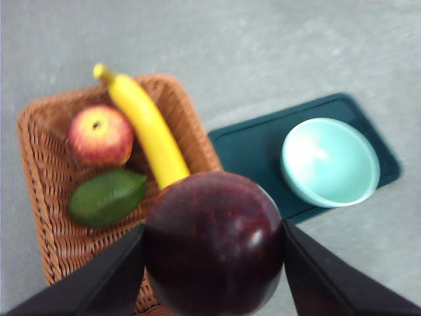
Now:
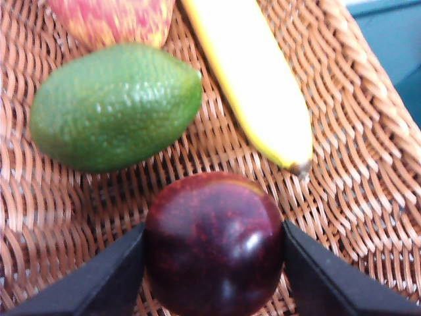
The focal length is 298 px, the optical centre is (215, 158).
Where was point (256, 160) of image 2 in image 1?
hidden
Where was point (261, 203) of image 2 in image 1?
moved
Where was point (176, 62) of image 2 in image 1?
[133, 177]
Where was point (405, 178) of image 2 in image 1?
hidden
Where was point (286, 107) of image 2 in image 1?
hidden
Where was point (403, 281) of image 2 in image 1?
hidden
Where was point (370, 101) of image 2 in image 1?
hidden
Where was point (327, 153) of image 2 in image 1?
hidden
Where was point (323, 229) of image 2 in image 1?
hidden
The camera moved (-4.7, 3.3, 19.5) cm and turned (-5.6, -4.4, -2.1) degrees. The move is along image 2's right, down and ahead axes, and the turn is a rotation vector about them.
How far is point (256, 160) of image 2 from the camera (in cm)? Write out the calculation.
Same point in image 1: hidden, so can't triangulate
Depth ~ 18.4 cm
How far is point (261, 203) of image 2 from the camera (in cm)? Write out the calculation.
Same point in image 1: it moved, so can't triangulate
Depth ~ 11.0 cm
